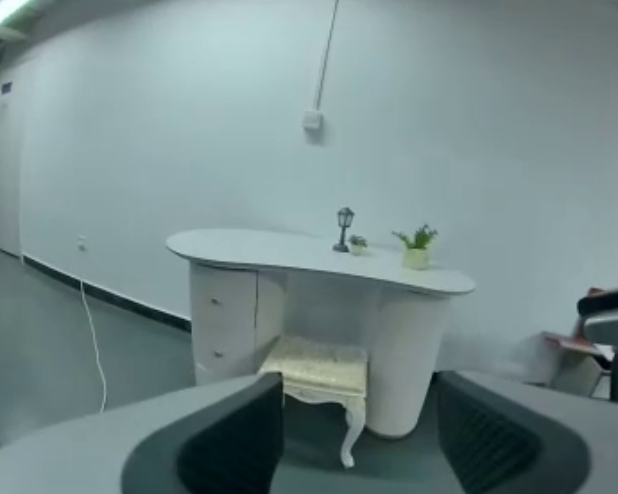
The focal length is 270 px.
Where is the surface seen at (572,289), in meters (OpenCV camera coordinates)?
(1.518, 0.263, 1.117)

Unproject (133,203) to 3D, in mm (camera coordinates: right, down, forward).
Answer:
(-1185, -284, 1715)

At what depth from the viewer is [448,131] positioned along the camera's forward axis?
1171 millimetres

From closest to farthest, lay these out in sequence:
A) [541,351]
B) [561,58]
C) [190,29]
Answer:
[561,58] < [541,351] < [190,29]

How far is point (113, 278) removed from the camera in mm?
1884

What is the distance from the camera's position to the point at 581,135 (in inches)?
37.91

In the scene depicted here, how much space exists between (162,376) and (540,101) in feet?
8.205

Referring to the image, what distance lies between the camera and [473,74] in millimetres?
1080

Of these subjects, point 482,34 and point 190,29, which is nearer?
point 482,34

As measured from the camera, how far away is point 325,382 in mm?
839

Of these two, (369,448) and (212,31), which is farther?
(212,31)

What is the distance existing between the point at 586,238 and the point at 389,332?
1.319 meters

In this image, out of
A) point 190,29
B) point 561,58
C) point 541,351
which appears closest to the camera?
point 561,58

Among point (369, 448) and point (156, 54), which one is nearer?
point (369, 448)

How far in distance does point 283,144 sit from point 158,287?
125.4 centimetres

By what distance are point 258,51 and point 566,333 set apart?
8.226ft

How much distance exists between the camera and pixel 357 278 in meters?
0.870

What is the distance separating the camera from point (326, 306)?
1.479 m

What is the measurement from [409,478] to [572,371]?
115.8cm

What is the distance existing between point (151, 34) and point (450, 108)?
6.533ft

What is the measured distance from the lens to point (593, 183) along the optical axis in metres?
0.986

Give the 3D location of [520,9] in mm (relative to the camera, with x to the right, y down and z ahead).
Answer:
(1115, -1369, 919)

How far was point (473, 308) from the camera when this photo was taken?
1.293 m
